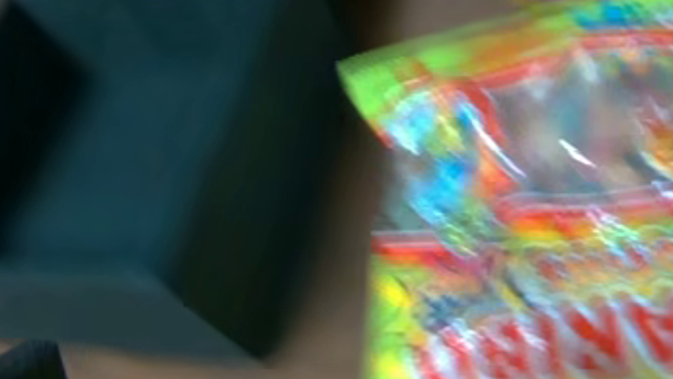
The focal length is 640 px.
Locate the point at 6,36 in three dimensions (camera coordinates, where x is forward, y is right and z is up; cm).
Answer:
(36.1, -18.6, 8.7)

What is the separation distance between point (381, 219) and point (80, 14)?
0.218m

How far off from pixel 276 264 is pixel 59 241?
0.484 feet

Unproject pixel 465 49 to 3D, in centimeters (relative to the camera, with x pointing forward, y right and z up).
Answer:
(26.4, 5.5, 5.9)

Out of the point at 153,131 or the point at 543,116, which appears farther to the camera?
the point at 153,131

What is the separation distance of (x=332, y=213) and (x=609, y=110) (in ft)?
0.403

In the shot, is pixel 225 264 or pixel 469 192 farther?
pixel 469 192

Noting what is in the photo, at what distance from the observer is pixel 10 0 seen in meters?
0.359

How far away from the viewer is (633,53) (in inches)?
9.40

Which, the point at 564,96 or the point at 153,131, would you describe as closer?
the point at 564,96

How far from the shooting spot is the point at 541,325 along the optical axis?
0.658ft

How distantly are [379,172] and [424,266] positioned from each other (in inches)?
2.53

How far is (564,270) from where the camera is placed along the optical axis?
0.207 meters

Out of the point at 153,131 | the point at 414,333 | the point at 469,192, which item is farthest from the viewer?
the point at 153,131

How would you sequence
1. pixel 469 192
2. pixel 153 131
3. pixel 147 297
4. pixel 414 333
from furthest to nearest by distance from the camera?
pixel 153 131
pixel 469 192
pixel 414 333
pixel 147 297

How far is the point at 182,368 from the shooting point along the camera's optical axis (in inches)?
10.42

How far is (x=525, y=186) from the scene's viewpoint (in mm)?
232

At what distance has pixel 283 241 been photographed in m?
0.258

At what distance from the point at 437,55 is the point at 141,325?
158 mm

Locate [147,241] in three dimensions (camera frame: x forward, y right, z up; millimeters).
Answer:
(312, -91, -25)

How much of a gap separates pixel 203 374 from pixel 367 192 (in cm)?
10.1

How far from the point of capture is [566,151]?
0.759 feet

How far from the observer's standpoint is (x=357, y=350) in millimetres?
241
